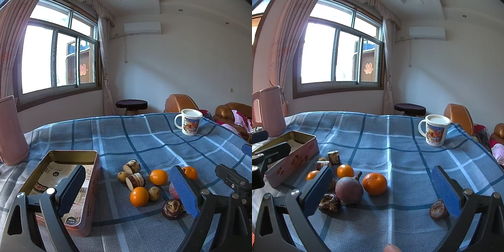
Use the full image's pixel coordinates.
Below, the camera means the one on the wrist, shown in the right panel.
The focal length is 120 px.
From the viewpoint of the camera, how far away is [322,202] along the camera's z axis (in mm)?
149

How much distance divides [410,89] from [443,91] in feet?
2.416

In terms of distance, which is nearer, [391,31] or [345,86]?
[345,86]

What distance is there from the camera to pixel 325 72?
140.3cm

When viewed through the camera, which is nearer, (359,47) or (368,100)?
(359,47)

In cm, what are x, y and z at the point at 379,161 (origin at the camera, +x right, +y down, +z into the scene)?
(0.3, 9.4, 30.7)

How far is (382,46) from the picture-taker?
2116 mm

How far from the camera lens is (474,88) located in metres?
1.656

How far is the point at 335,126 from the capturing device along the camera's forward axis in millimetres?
489

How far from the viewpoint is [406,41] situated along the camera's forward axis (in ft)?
7.077

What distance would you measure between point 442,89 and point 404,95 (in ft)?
2.847

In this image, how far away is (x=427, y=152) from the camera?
355mm

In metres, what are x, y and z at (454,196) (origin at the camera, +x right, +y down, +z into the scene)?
(0.054, 0.049, 0.061)

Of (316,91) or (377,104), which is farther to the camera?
(377,104)

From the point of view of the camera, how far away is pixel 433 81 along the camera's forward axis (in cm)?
214.0

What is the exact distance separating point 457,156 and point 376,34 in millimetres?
2777

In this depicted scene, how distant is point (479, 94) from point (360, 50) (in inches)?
93.31

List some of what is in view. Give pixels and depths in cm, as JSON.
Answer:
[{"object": "purple round fruit", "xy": [349, 190], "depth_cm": 16.3}]
